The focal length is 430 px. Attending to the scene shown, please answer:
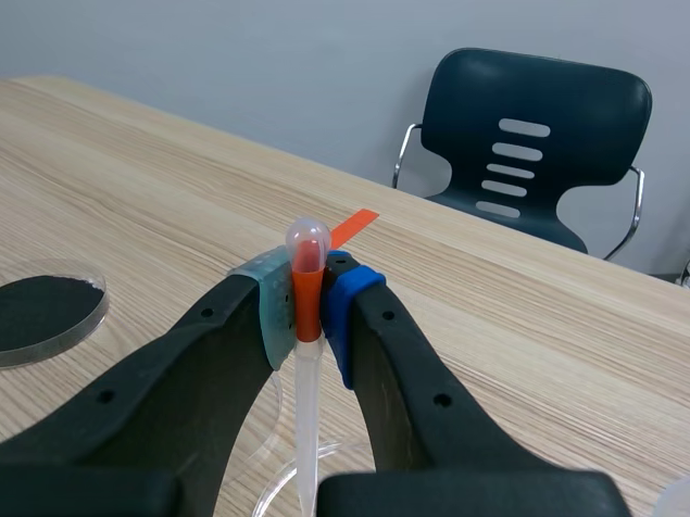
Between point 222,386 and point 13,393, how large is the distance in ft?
0.69

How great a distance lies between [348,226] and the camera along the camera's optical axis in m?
0.39

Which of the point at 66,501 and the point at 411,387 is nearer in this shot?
the point at 66,501

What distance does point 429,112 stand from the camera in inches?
36.39

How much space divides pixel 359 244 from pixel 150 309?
0.560 feet

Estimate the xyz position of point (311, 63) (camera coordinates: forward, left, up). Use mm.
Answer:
(932, 74, 430)

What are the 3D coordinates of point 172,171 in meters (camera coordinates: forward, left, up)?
(0.455, 0.185, 0.094)

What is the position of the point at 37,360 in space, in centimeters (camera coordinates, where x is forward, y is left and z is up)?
(24.1, 17.5, -5.8)

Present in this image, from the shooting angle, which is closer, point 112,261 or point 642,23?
point 112,261

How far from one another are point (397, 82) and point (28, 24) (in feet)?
2.54

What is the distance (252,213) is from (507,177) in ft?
2.40

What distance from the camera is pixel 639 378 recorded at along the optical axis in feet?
0.89

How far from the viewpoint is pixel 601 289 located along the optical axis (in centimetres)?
34.4

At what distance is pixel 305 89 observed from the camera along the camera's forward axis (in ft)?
3.17

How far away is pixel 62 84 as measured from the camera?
678 millimetres

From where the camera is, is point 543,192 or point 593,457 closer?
point 593,457

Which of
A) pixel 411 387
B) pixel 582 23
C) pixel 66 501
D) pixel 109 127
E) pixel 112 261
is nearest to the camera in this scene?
pixel 66 501

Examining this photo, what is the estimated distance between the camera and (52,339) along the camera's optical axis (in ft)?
0.82

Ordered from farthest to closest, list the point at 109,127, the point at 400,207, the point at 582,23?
the point at 582,23, the point at 109,127, the point at 400,207

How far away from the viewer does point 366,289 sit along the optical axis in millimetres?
97

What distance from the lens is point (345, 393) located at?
24.2cm

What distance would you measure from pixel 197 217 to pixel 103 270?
9.5 centimetres

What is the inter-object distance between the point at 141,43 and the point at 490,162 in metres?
0.80
